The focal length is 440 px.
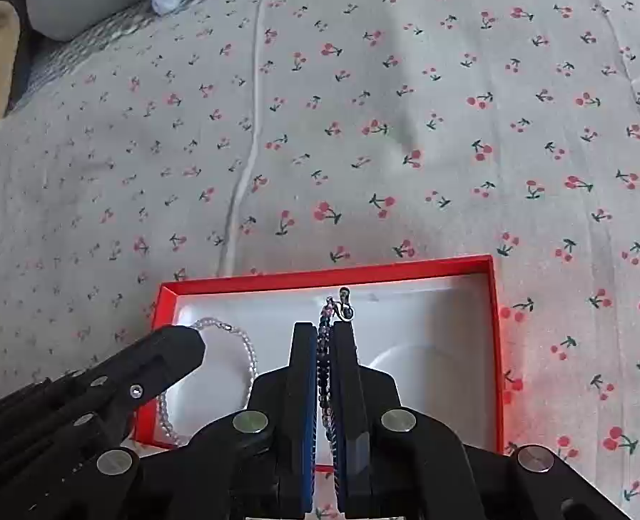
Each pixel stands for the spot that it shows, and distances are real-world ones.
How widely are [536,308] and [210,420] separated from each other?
18.1 centimetres

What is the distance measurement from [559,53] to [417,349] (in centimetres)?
23.9

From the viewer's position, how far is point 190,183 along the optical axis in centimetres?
34.1

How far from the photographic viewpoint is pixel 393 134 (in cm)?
28.9

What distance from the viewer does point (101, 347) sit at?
0.30 meters

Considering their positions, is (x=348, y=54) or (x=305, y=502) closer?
(x=305, y=502)

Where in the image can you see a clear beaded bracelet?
(248, 349)

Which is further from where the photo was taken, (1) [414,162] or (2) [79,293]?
(2) [79,293]

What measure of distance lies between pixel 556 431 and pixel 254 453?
0.17 metres

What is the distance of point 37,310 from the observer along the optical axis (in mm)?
355

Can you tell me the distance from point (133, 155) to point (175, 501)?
0.39 meters

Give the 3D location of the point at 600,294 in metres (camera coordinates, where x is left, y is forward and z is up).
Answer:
(-0.148, 0.199, -0.021)

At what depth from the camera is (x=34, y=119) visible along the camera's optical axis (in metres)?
0.46

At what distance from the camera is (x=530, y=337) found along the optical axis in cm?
20.8

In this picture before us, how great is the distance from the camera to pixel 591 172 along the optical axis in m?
0.23

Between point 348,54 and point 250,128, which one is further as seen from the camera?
point 250,128

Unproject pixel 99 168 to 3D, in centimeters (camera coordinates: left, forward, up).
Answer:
(22.5, 40.1, 8.9)

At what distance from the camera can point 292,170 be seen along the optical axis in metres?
0.30
